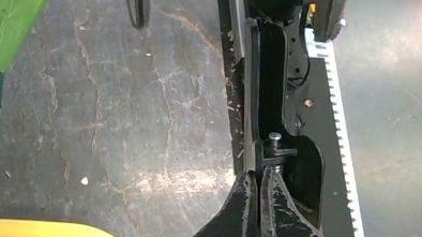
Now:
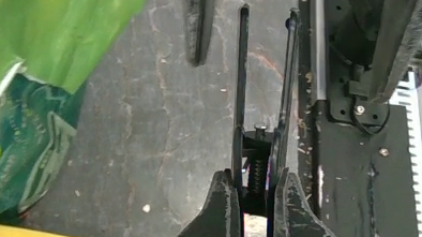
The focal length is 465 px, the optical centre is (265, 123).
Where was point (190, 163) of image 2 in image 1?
[123, 131]
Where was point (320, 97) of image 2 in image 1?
[244, 54]
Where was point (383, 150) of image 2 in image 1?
[308, 101]
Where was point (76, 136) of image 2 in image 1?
[0, 115]
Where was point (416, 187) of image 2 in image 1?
[338, 133]
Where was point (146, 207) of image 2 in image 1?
[84, 180]
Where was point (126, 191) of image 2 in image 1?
[61, 166]
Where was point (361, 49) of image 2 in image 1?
[279, 5]
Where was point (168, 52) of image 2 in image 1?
[86, 18]
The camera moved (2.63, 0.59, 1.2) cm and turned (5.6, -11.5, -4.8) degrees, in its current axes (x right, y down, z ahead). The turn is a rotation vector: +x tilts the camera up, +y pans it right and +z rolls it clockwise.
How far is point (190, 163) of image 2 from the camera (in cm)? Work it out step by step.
In image 1: (123, 131)
Lens distortion: small
With the camera's turn undone = (123, 131) rotated by (-5.6, 11.5, 4.8) degrees = (218, 168)
Parallax in x = 218 − 190 = 28 px
Pixels from centre = 218 − 265 = -47 px
Depth = (focal length × move right − pixels from centre × move ahead) ÷ parallax = (465 × 2.63 − (-47) × 1.2) ÷ 28 = (1222.95 − (-56.4)) ÷ 28 = 1279.35 ÷ 28 = 45.7 cm
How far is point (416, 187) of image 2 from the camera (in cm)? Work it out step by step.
In image 1: (338, 133)
Lens distortion: small
With the camera's turn undone = (338, 133) rotated by (-5.6, 11.5, 4.8) degrees = (436, 191)
Parallax in x = 436 − 416 = 20 px
Pixels from centre = 436 − 265 = 171 px
Depth = (focal length × move right − pixels from centre × move ahead) ÷ parallax = (465 × 2.63 − 171 × 1.2) ÷ 20 = (1222.95 − 205.2) ÷ 20 = 1017.75 ÷ 20 = 50.9 cm
